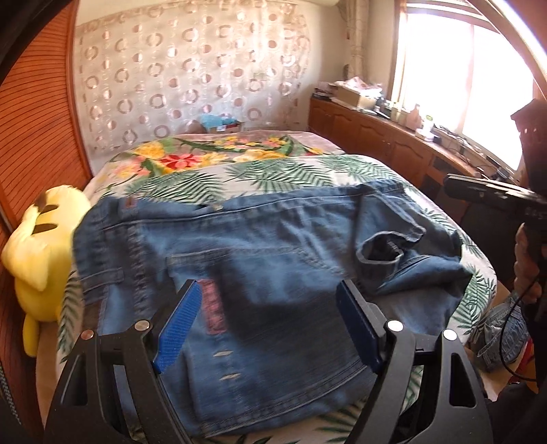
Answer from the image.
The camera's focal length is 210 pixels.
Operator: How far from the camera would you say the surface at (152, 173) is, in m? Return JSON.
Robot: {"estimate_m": 0.805}
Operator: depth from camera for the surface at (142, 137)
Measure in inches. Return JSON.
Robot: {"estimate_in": 61.8}
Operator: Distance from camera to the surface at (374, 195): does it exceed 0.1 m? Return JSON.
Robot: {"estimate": true}
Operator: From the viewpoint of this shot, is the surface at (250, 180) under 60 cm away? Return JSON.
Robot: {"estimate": true}
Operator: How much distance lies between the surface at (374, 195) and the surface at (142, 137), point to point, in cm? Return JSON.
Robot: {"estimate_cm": 201.2}
